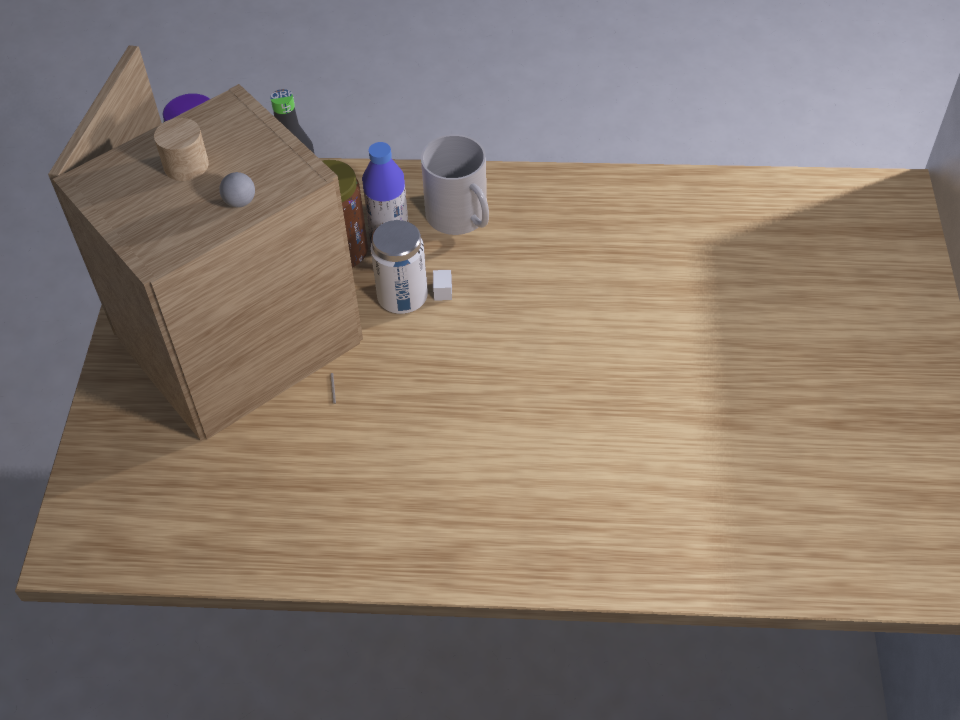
Depth-wise, which is further back, the mug at (455, 195) or the cylinder at (181, 149)? Answer: the mug
Is it pixel (413, 164) or pixel (275, 140) that's farther from the camera? Answer: pixel (413, 164)
closer to camera: the jar at (399, 266) or pixel (55, 222)? Answer: the jar at (399, 266)
Along the viewing direction, how far away is the bottle at (383, 188)? Answer: 1.70 m
